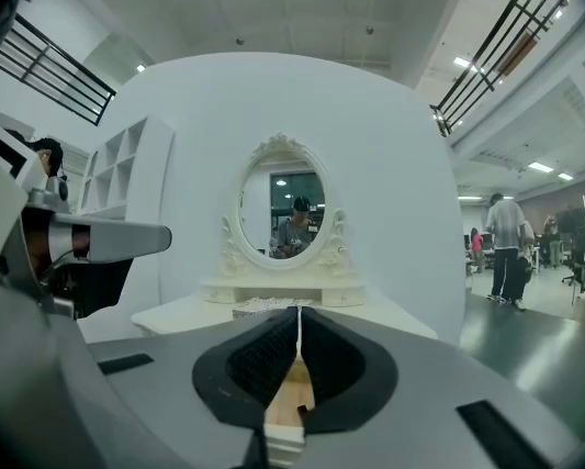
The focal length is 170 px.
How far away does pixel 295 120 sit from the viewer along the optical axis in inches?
33.76

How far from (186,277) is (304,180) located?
0.877 metres

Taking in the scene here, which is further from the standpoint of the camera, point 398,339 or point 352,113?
point 352,113

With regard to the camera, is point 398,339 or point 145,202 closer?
point 398,339

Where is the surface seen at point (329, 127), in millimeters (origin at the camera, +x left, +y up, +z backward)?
(-212, 612, -830)

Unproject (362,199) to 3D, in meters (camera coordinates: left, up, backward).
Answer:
(-0.353, 0.175, -0.778)

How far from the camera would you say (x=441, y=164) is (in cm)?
74.2

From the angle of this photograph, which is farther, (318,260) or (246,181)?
(246,181)

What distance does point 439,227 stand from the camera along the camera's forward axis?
0.714 meters

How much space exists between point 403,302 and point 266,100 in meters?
1.443

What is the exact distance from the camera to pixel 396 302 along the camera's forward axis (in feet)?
2.313

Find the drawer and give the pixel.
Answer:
(291,389)

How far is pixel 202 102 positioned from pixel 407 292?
1863 mm

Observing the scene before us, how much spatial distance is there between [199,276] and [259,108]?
1.098 meters

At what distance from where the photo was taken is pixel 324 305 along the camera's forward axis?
639mm

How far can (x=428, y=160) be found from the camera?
75.4 centimetres

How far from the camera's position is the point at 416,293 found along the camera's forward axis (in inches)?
27.43

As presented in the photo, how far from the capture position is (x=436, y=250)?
0.706 meters
